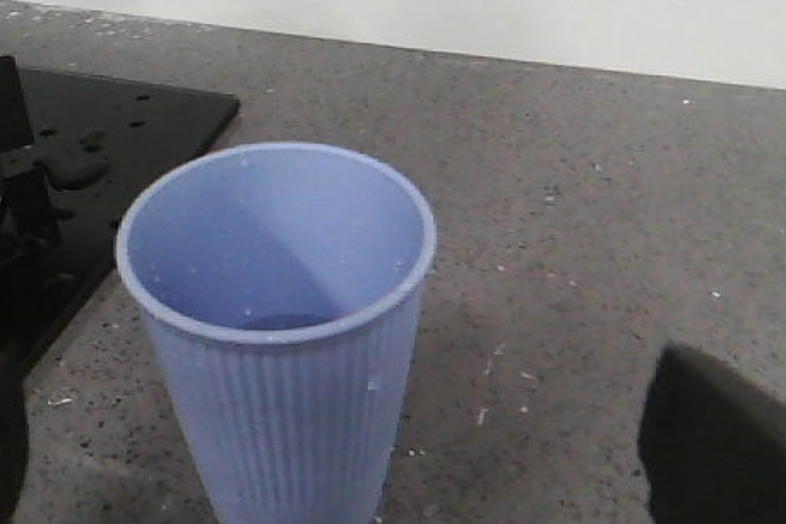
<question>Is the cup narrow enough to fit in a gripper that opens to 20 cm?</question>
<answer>Yes.</answer>
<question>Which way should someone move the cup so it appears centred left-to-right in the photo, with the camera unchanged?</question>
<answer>Right.</answer>
